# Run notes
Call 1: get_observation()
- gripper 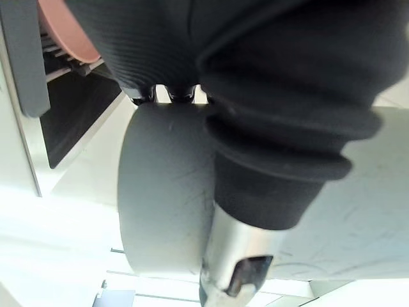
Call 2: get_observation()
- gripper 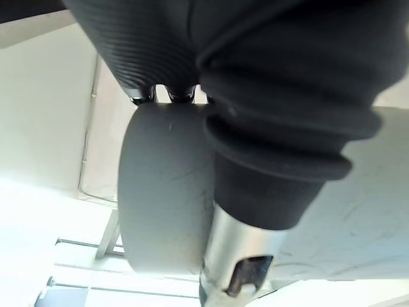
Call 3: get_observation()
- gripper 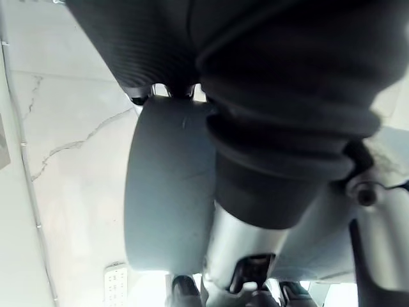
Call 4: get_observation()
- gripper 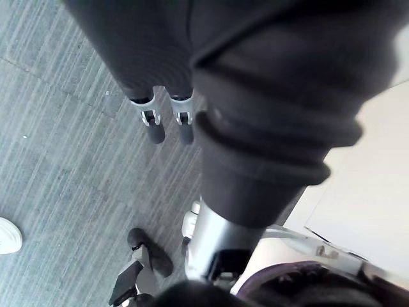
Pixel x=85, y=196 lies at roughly 57 centimetres from the camera.
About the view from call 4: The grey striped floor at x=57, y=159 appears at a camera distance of 55 centimetres.
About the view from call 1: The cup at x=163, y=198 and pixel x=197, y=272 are 4 centimetres apart.
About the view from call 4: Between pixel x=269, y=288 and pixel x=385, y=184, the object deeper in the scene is pixel x=385, y=184.
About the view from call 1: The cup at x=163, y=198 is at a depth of 9 centimetres.
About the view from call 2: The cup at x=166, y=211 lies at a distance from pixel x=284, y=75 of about 7 centimetres.
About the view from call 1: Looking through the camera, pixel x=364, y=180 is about 9 centimetres away.
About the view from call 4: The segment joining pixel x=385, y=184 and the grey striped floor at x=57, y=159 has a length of 79 centimetres.
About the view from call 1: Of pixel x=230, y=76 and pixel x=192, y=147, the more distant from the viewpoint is pixel x=192, y=147.
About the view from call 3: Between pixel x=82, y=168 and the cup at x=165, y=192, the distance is 52 centimetres.
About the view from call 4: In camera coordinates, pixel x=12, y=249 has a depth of 57 centimetres.
